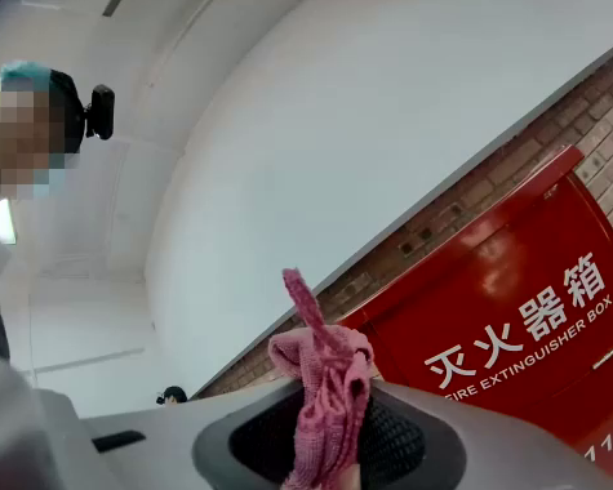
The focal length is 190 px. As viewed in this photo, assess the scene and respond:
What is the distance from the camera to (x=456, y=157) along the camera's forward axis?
1.335ft

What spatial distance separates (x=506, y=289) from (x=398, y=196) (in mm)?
404

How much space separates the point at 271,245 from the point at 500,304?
71.4 centimetres

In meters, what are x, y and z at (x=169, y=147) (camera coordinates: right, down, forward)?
(-1.196, -0.882, 1.528)

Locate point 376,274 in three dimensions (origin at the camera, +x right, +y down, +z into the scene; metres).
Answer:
(0.238, 0.096, 0.635)

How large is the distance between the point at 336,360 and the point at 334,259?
19.95 inches

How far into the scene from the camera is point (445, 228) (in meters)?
0.514

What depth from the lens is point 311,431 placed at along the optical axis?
68mm

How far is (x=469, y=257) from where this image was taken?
0.515ft

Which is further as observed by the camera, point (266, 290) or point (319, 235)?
point (266, 290)

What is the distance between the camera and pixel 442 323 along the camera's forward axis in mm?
167

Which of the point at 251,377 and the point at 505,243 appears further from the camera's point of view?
the point at 251,377

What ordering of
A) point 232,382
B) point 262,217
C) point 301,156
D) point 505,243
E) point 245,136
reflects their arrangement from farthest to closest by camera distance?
point 232,382
point 245,136
point 262,217
point 301,156
point 505,243

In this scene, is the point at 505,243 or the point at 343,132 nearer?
the point at 505,243

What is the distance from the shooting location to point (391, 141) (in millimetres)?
520

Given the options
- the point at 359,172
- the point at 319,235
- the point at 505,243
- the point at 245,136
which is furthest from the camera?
the point at 245,136

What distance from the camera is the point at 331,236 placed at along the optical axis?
1.987ft

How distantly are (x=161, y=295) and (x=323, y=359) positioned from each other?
220.9 cm

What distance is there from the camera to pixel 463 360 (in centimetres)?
14.4

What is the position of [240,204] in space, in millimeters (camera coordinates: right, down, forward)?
(-309, -195, 924)

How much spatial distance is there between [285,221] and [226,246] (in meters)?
0.410

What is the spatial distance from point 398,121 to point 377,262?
0.451 m

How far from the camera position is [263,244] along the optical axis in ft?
2.601
